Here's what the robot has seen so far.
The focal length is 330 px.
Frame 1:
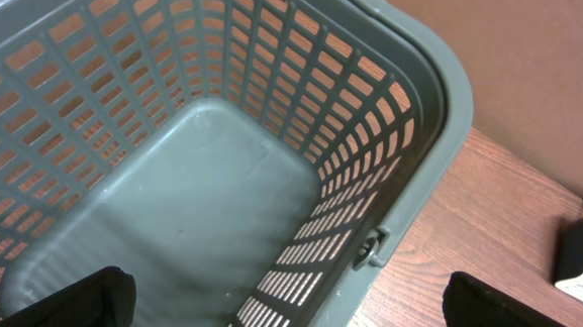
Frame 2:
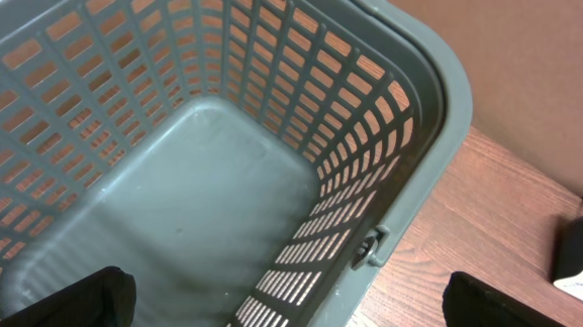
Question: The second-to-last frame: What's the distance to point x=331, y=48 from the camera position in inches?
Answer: 11.4

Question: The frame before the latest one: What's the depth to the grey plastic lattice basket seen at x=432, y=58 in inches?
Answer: 9.3

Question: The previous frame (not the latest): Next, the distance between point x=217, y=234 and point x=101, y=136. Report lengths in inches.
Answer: 7.1

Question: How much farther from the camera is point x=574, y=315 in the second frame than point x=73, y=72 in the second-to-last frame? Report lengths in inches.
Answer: 8.5

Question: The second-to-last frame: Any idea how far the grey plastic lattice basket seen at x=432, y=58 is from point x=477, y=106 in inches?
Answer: 15.5

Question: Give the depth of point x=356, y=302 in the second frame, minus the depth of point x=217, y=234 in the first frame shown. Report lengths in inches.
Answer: -9.6

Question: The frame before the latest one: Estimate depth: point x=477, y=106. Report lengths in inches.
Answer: 22.2

